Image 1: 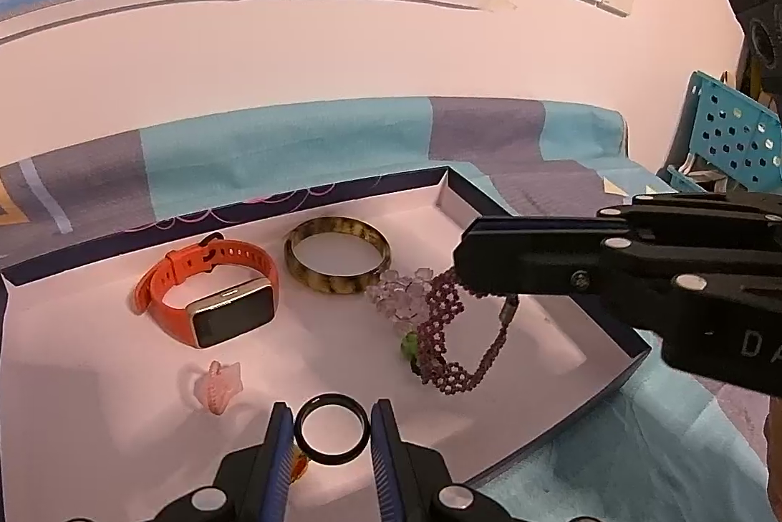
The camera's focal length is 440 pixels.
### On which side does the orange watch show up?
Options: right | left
left

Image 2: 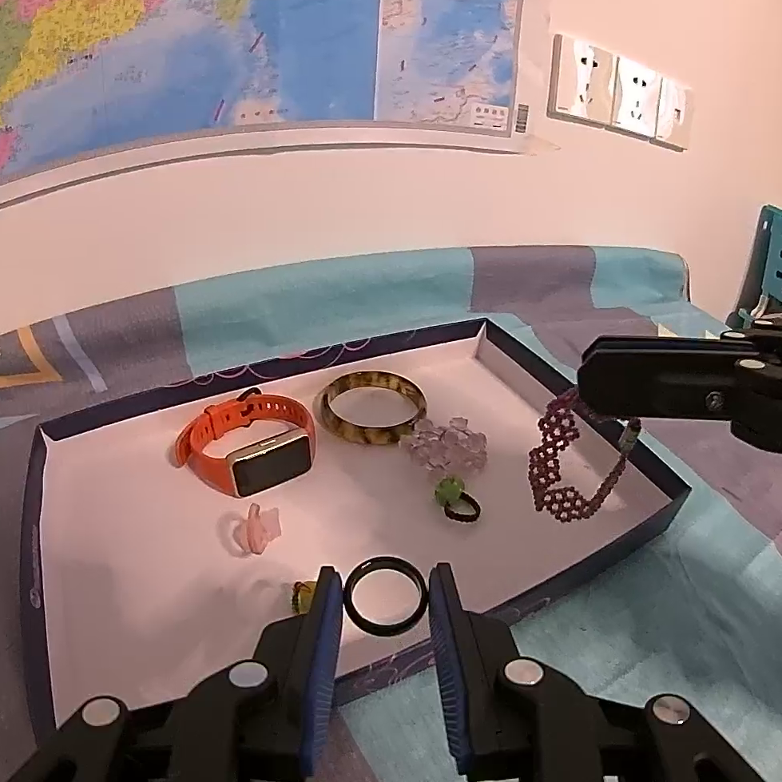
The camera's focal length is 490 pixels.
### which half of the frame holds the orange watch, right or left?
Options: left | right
left

